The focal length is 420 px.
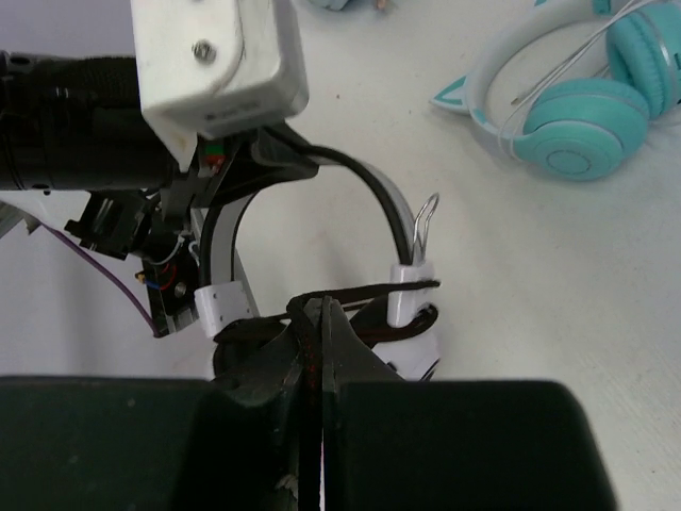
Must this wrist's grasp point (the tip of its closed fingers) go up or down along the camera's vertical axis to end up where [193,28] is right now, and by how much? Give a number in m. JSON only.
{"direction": "up", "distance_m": 0.080}

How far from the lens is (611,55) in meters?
0.350

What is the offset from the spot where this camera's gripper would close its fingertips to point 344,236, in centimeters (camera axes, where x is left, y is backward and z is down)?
(-1.0, -30.9, -4.4)

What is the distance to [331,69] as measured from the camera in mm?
542

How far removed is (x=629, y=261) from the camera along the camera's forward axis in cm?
33.0

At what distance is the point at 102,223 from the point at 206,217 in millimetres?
234

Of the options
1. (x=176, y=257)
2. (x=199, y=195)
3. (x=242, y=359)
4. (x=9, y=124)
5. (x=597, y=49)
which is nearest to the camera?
(x=9, y=124)

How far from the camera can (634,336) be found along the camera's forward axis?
31.4cm

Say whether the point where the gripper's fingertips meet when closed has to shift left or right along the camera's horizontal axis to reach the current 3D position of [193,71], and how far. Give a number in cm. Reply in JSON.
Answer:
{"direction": "left", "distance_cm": 3.4}

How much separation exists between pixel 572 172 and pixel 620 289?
0.101 metres

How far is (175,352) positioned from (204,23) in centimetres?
47.9

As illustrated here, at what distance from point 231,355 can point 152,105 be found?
0.607ft

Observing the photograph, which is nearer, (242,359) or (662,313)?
(242,359)

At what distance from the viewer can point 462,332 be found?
1.222ft

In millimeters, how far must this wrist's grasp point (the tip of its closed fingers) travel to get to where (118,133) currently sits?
110

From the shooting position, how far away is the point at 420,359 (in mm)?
248

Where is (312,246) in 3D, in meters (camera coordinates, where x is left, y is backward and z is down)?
(0.032, -0.474, -0.017)

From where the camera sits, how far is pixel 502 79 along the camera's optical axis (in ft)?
1.398

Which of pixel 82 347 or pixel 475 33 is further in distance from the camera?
pixel 82 347

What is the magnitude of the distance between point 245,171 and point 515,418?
0.739 ft

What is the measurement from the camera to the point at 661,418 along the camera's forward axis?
0.961ft

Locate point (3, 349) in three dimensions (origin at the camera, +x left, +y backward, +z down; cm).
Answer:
(57.8, -70.7, 15.1)

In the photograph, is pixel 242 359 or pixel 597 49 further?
pixel 597 49

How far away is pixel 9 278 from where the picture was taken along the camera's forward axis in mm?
769

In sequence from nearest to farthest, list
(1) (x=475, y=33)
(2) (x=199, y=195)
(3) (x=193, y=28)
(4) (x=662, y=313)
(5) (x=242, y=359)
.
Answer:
(3) (x=193, y=28), (2) (x=199, y=195), (5) (x=242, y=359), (4) (x=662, y=313), (1) (x=475, y=33)

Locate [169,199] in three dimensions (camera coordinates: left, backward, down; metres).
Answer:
(0.081, -0.197, -0.030)
